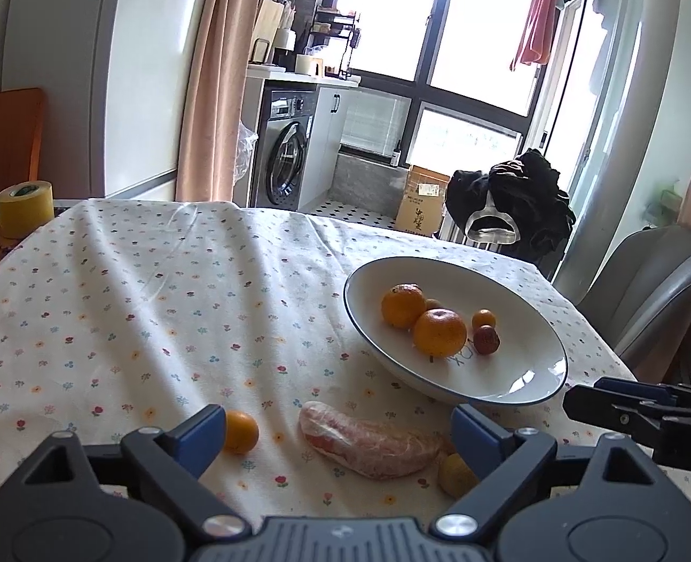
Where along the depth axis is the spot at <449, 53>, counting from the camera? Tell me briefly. Somewhere near 239.0 cm.
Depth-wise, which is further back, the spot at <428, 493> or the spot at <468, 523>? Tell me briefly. Probably the spot at <428, 493>.
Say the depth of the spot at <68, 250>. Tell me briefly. 35.5 cm from the camera.
